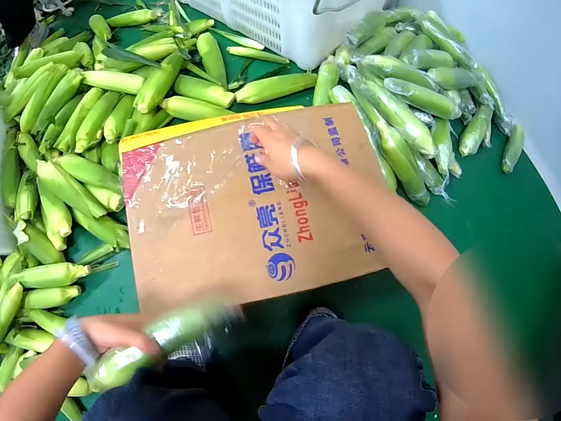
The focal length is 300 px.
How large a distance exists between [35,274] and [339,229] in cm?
65.4

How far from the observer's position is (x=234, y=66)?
30.96 inches

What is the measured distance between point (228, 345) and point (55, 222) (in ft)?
1.587

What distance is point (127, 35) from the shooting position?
0.806 meters

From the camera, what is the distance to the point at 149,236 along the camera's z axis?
43.5 cm

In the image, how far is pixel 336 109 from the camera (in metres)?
0.521

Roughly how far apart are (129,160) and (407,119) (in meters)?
0.560

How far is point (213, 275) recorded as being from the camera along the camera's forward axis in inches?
16.86

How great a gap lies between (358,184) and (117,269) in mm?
558

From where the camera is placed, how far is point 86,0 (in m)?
0.910

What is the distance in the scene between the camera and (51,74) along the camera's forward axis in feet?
1.928

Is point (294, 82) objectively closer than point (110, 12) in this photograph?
Yes

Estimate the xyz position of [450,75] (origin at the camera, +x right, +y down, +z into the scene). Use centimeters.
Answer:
(47.3, -35.8, 66.0)

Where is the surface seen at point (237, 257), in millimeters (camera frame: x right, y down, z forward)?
(-62, 69, 437)

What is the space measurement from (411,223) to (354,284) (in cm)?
36.3

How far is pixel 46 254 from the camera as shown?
57.0cm

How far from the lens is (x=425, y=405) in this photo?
0.558ft

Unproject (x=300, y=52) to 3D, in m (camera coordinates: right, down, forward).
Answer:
(0.071, -0.418, 0.728)

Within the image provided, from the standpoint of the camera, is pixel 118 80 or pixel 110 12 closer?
pixel 118 80

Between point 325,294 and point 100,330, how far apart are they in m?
0.468
